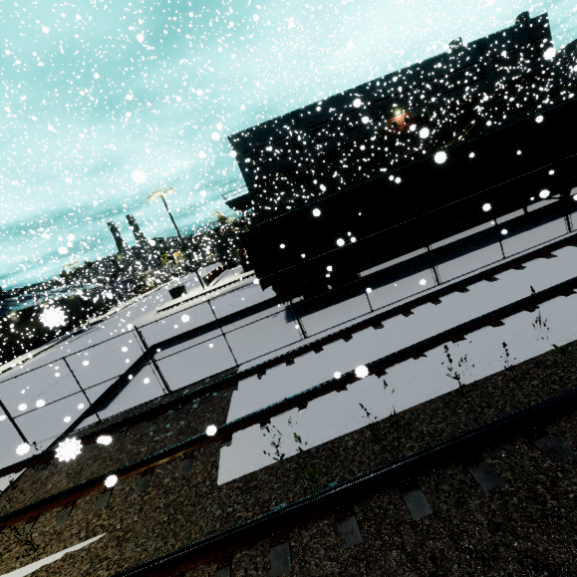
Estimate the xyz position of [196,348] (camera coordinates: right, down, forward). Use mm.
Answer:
(-4004, 2645, 14052)

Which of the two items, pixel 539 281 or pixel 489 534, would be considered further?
pixel 539 281

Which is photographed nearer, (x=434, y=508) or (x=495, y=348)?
(x=434, y=508)

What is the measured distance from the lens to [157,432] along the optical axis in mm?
6879

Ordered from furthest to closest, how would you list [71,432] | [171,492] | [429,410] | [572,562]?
1. [71,432]
2. [171,492]
3. [429,410]
4. [572,562]

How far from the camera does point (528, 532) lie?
8.53 ft

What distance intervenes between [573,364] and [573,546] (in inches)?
103

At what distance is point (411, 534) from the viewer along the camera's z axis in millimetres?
2946

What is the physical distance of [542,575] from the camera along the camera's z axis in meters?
2.31

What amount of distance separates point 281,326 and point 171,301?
24.1m

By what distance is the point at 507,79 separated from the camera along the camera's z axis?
39.0 metres

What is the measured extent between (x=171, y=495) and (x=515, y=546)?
450cm

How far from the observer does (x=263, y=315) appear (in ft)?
49.6

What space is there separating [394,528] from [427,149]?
4340cm

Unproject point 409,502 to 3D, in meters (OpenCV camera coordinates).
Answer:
(1.24, 2.21, 3.21)

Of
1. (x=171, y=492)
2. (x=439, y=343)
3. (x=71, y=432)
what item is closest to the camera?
(x=171, y=492)

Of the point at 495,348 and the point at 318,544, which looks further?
the point at 495,348

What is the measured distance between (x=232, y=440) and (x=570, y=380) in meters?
5.00

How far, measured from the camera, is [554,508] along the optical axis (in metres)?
2.69

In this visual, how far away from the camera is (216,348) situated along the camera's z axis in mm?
12899

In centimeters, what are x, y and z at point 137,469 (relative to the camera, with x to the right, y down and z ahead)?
(-267, 322, 567)

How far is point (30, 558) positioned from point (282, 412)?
14.1 ft

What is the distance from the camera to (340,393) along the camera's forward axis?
555cm
